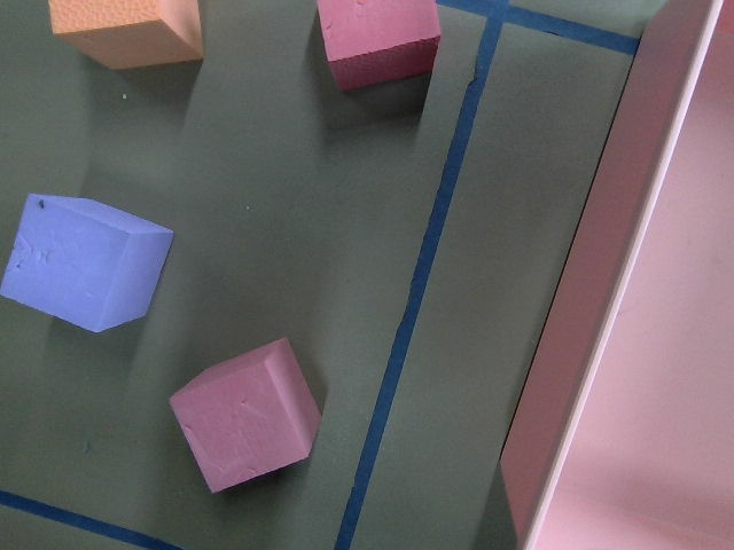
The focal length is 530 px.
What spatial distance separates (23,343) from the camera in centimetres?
35.6

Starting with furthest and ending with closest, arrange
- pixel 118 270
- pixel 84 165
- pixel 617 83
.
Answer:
pixel 84 165 > pixel 617 83 > pixel 118 270

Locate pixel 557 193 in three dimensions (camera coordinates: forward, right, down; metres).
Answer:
(0.330, 0.118, -0.050)

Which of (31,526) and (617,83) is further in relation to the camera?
(31,526)

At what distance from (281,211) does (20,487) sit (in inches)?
10.44

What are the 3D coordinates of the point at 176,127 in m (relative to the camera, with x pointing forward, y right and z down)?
(0.339, -0.123, -0.093)

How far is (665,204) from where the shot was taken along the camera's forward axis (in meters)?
0.326

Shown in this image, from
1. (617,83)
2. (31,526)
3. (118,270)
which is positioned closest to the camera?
(118,270)

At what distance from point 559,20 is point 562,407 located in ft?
0.753

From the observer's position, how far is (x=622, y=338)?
0.334 metres

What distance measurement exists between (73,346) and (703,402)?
41.1 centimetres

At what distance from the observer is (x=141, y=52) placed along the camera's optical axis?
1.028ft

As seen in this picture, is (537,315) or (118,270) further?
(537,315)

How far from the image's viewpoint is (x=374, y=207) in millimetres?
336

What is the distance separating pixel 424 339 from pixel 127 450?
214 mm

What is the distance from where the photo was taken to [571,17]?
1.053 feet

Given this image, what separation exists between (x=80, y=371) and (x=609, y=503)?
1.178ft

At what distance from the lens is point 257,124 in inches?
13.21

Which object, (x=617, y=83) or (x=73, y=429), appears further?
(x=73, y=429)

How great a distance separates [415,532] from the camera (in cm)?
35.3

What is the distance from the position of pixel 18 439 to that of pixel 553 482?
0.346 meters

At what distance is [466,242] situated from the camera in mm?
335

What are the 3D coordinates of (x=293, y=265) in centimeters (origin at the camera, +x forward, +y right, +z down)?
(34.2, -4.9, -0.5)
